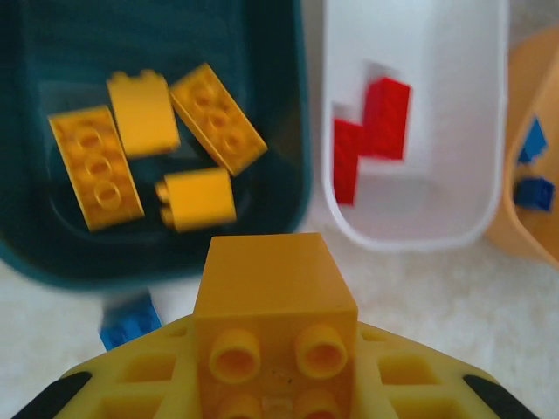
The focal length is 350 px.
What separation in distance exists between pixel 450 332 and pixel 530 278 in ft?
0.449

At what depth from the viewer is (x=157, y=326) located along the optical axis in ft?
0.659

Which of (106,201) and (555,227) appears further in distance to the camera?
(555,227)

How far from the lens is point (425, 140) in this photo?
0.318m

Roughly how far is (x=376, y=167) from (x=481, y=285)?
0.189 m

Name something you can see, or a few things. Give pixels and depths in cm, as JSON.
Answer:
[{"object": "orange tub", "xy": [541, 78], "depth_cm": 29.2}, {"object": "white tub", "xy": [410, 237], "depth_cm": 25.2}, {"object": "yellow brick", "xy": [272, 292], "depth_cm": 7.1}, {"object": "dark teal tub", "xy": [301, 188], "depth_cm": 20.3}]

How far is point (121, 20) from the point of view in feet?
0.718

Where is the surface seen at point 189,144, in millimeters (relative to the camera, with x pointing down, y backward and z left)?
(-47, -238, 58)

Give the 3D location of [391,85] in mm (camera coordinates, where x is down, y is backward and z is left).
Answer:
(-102, -274, -95)

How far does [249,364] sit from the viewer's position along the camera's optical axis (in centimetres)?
6.5

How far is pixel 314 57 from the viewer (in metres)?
0.220

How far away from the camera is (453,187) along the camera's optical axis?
0.978 feet

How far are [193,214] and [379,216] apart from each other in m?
0.169

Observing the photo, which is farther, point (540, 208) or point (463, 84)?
point (540, 208)

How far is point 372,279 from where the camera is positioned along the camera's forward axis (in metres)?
0.308

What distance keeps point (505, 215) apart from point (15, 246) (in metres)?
0.333

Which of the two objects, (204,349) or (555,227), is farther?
(555,227)

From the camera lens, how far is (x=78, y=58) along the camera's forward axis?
21.0 cm
